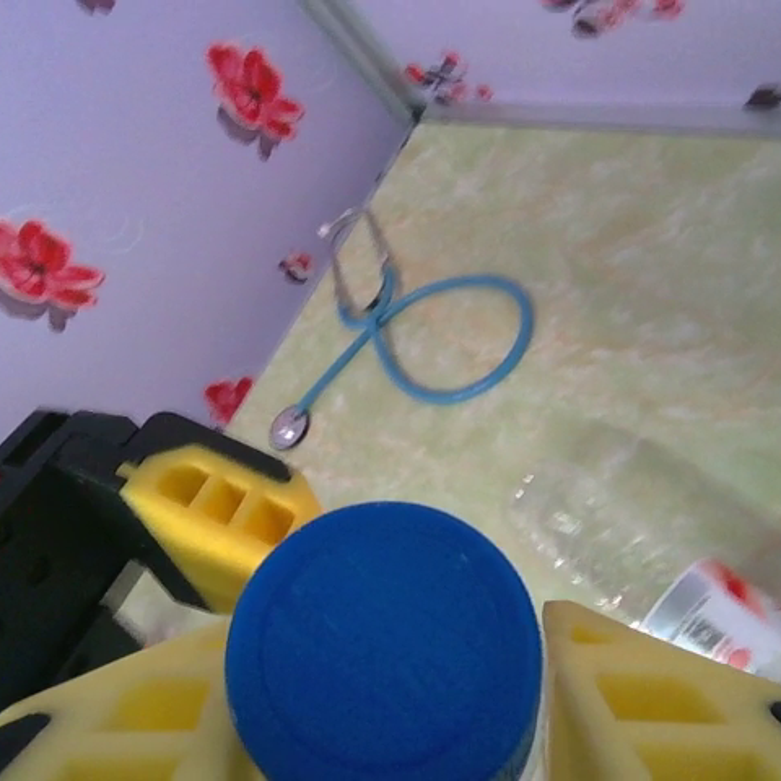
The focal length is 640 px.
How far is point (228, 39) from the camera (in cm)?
61.2
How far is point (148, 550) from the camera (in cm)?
16.4
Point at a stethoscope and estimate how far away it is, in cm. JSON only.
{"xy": [288, 430], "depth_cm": 60.3}
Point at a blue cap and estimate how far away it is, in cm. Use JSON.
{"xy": [383, 650], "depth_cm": 6.6}
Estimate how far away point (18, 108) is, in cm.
53.1
